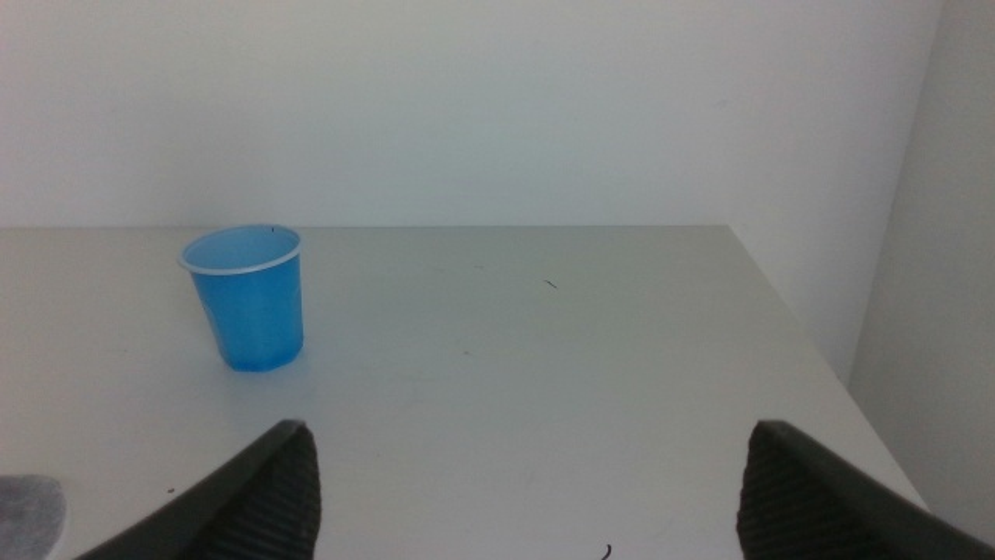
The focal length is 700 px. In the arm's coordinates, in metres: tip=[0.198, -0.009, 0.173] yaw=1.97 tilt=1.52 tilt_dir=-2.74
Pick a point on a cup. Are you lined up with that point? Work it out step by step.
Cup: pixel (260, 279)
Where the gripper would land, going straight down: below the picture
Gap right in the picture ≈ -0.147 m
Gap up in the picture ≈ 0.275 m
Picture right, in the arm's axes = (cos(yaw), sin(yaw)) = (cos(1.97), sin(1.97)) = (-0.389, 0.921)
Picture up, in the arm's axes = (-sin(yaw), cos(yaw)) = (-0.921, -0.389)
Move = gap right × picture right + gap up × picture up = -0.147 × (-0.389, 0.921) + 0.275 × (-0.921, -0.389) = (-0.196, -0.242) m
Target = tip + move = (0.198, -0.009) + (-0.196, -0.242) = (0.002, -0.251) m
Distance to move = √((-0.196)² + (-0.242)²) = 0.311 m
Lined up (within 0.02 m)? 0.311 ≥ 0.02, so no
